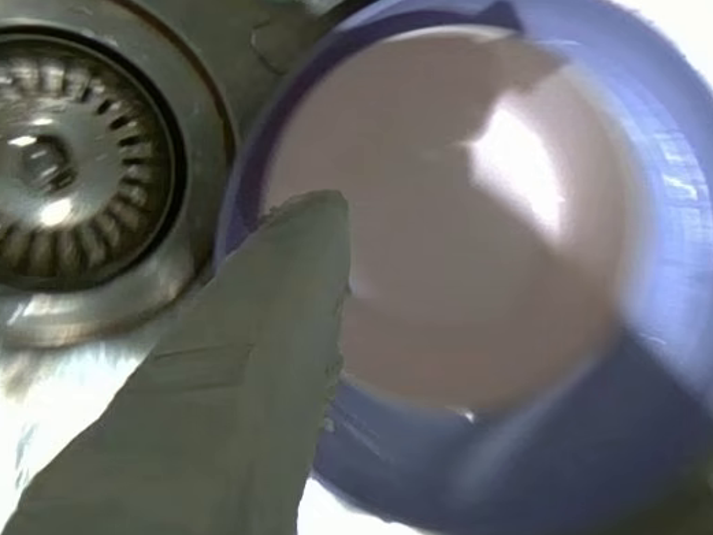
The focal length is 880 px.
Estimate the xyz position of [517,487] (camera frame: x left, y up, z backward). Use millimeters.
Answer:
(-64, -87, -341)

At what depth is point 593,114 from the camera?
33.0cm

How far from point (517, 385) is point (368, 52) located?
0.455 ft

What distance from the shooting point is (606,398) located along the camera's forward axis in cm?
34.4

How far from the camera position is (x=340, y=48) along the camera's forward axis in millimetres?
314

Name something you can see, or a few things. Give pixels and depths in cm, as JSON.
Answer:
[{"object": "plate", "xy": [676, 259], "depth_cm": 33.7}]

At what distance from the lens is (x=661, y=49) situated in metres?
0.311

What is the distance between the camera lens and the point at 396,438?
1.106ft

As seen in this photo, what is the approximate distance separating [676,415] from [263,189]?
0.183m

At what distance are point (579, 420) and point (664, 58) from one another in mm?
145

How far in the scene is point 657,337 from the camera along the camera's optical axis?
0.342 m

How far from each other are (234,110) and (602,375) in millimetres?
172

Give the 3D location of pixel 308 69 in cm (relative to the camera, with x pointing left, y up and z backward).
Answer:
(1.5, 6.7, -30.8)

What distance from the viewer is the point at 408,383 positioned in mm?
338

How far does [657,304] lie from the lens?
1.116 feet
